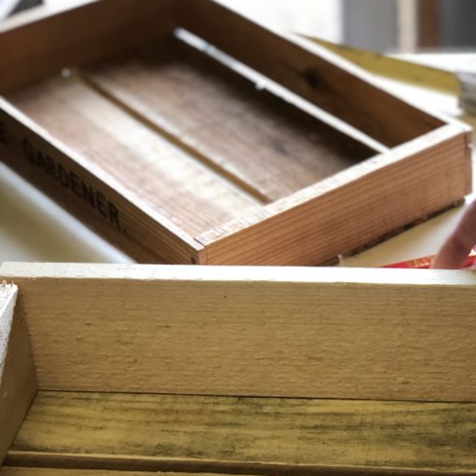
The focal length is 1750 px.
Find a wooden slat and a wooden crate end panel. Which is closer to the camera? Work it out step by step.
Wooden slat: at (322, 439), depth ≈ 96.0 cm
Wooden crate end panel: at (350, 208), depth ≈ 108.5 cm
Compare the depths: 96.0 < 108.5
Closer to the camera: wooden slat
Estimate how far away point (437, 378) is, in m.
0.97
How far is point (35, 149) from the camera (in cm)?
117.6
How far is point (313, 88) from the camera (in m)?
1.26
